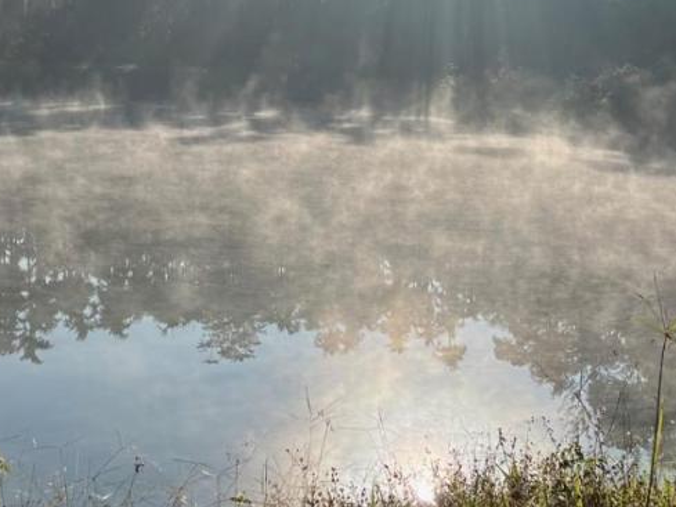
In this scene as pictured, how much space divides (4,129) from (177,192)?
11.7 metres

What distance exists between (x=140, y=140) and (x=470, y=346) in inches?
703

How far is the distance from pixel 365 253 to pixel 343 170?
813 cm

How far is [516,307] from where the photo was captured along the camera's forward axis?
38.3 ft

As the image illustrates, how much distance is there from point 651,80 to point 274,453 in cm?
2723

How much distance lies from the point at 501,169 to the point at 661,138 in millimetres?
7369

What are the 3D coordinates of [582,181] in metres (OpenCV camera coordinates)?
(4.96, -1.47, 21.13)

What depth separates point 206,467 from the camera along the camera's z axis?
6.99 meters

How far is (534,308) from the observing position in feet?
38.1

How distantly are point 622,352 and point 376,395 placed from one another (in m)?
2.68

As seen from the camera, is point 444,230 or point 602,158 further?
point 602,158

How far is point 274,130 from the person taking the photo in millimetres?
30262

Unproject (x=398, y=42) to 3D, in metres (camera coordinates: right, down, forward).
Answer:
(2.93, -10.20, 49.87)

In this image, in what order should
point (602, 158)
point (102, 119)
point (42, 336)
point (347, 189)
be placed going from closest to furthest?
point (42, 336) < point (347, 189) < point (602, 158) < point (102, 119)

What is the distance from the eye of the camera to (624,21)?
144ft

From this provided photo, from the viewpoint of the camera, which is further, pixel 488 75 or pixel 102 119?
pixel 488 75

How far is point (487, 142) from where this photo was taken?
28867 mm

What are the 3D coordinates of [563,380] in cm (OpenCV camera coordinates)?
(196, 109, 925)

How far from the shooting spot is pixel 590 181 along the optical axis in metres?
21.1

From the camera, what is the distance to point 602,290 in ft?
40.3

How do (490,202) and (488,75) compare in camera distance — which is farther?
(488,75)

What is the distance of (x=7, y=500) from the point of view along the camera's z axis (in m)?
6.30

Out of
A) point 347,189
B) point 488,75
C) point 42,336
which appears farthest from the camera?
point 488,75
